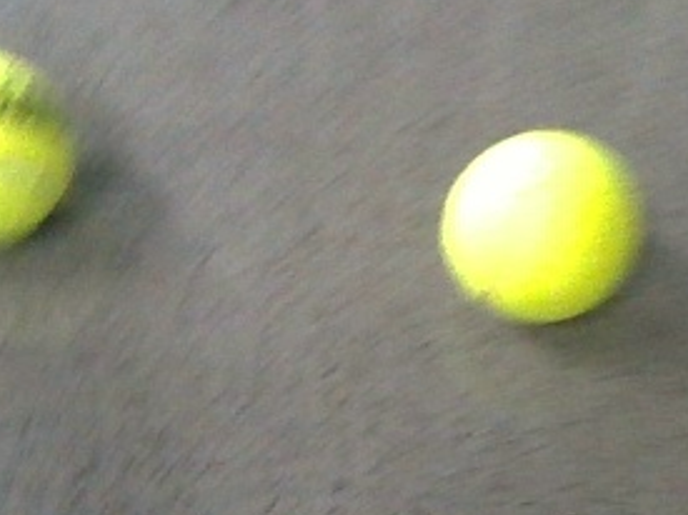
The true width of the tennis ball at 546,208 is 7.0 centimetres.
